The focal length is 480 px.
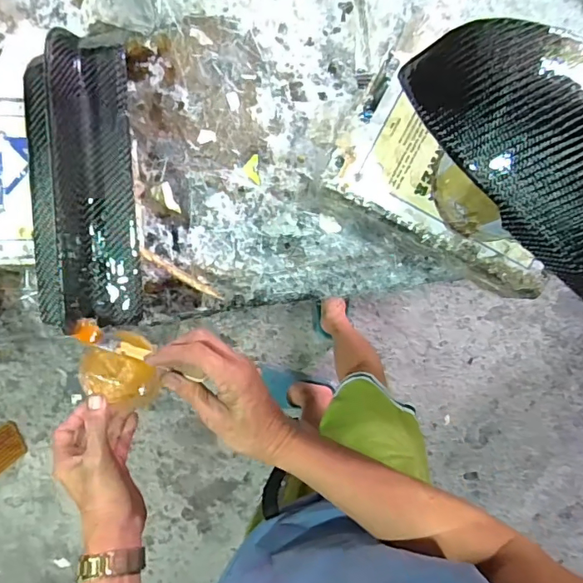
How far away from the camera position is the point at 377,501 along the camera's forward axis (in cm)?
40.2

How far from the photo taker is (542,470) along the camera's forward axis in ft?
4.366

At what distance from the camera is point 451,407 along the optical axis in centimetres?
132.4

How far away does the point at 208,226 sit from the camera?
0.577m

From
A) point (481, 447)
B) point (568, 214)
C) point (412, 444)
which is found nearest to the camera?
point (568, 214)

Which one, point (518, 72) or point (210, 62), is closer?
point (518, 72)

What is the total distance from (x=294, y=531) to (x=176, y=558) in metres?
1.099

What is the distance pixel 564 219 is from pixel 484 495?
1230mm

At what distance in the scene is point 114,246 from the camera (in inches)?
18.58

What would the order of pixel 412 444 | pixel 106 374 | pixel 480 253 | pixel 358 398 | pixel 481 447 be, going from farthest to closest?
pixel 481 447 → pixel 358 398 → pixel 412 444 → pixel 106 374 → pixel 480 253

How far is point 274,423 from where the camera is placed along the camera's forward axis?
0.427 m

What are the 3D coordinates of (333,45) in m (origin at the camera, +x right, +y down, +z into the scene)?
(0.049, -0.280, 0.550)

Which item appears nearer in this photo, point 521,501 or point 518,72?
point 518,72

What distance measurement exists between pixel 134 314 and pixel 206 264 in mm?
124

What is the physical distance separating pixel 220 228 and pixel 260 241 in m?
0.049

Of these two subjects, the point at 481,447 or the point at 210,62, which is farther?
the point at 481,447

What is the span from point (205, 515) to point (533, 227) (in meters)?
1.331

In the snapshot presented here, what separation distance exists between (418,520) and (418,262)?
29.2cm

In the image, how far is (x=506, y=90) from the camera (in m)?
0.317

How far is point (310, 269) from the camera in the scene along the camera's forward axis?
57.3cm

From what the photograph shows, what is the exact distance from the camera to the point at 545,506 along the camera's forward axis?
1.338 metres

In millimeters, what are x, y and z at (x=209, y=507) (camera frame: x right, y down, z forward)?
(-225, 613, 1383)

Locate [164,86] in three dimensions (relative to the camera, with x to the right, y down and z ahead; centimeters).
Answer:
(-14.2, -23.3, 56.9)
